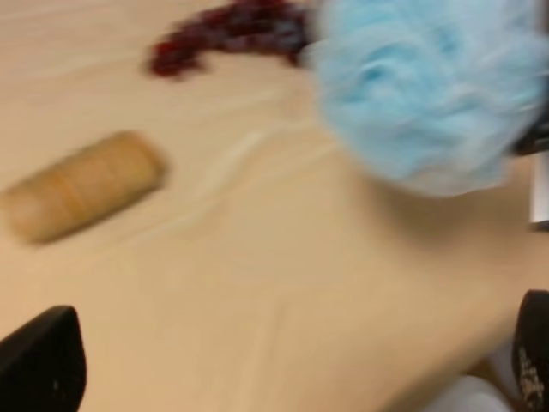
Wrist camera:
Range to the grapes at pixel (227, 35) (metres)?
0.524 m

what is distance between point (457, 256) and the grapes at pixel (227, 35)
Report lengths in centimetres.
30.8 cm

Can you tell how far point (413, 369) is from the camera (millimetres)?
429 mm

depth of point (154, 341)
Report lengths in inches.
15.6 in

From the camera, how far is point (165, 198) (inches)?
17.8 in

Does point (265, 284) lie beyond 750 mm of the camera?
no

